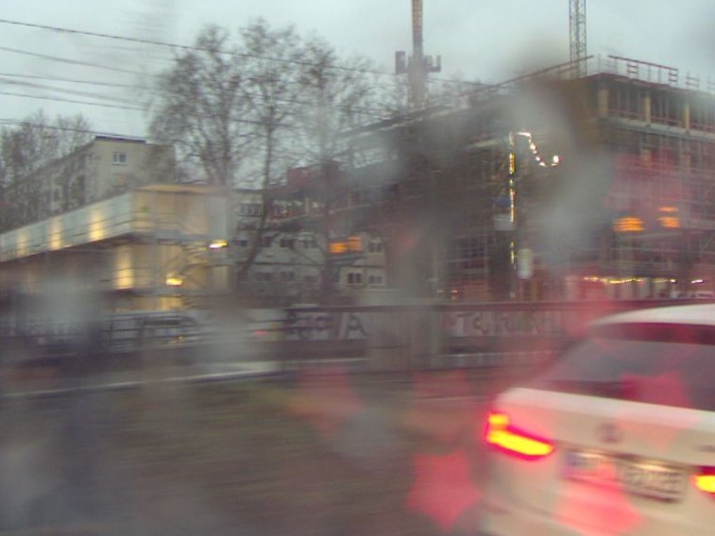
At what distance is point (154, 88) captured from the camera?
1237cm

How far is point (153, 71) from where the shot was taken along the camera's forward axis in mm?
12481

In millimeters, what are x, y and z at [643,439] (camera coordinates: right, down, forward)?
(828, 485, 2837)

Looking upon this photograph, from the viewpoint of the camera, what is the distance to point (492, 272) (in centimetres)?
6922

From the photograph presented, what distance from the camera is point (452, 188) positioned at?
62465mm

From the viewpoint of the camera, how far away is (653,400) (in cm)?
297

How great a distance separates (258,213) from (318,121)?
7.85 metres

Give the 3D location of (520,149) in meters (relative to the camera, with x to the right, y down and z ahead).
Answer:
(10.54, -7.49, 63.04)

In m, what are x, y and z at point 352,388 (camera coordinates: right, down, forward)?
(-0.08, 1.59, 12.85)

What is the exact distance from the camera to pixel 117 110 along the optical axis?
491 inches

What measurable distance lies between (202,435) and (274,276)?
205ft

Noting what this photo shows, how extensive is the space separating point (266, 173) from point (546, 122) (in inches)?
1002

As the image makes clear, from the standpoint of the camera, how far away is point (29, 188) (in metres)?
5.39

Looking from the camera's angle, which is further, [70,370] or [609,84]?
[609,84]

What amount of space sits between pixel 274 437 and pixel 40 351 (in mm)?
4252

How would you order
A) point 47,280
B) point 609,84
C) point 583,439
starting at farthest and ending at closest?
point 609,84 → point 47,280 → point 583,439

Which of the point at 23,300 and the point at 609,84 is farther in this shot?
the point at 609,84

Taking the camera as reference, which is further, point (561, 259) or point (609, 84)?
point (561, 259)

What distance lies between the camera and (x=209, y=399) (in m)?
12.2

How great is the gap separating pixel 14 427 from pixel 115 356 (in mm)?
770

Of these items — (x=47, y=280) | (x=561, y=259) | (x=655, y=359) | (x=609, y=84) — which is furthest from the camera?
(x=561, y=259)

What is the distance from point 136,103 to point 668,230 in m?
13.8

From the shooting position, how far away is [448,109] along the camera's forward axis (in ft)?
200
